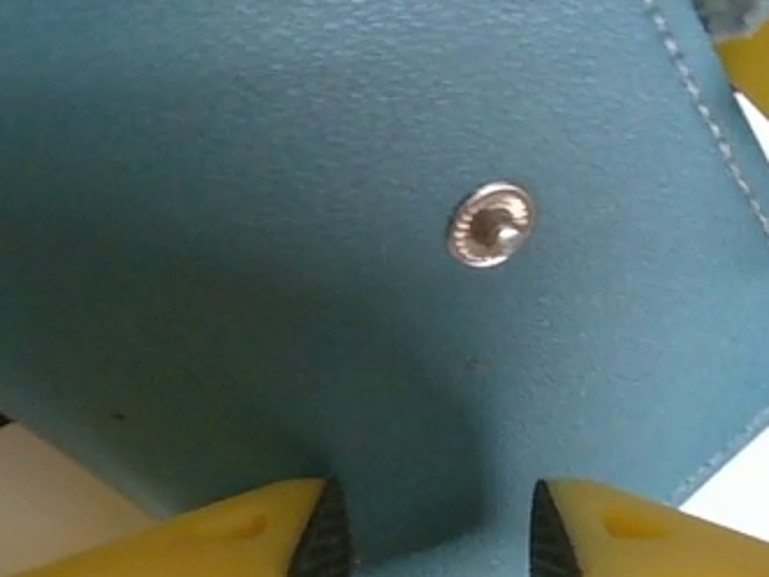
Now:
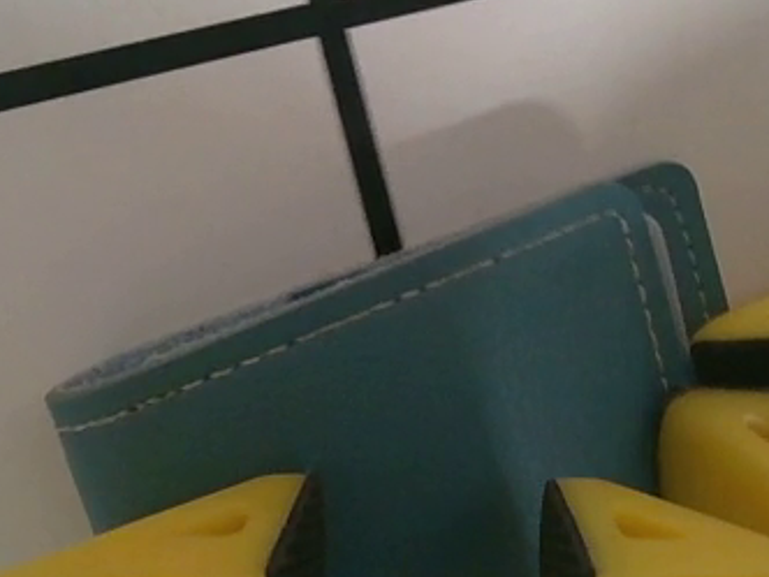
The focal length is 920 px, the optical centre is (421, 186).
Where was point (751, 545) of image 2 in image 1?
on the gripper
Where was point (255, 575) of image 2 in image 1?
on the gripper
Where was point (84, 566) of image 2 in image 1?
on the gripper
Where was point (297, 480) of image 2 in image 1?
on the gripper
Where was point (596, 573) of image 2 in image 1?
on the gripper
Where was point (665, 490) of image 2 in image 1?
on the gripper
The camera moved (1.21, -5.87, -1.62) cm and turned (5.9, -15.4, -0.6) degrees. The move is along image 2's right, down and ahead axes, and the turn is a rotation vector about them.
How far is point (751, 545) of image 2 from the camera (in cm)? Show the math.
Same point in image 1: it moves with the camera, so can't triangulate
Depth ≈ 7.4 cm
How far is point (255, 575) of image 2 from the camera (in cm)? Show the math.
Same point in image 1: it moves with the camera, so can't triangulate
Depth ≈ 7.0 cm
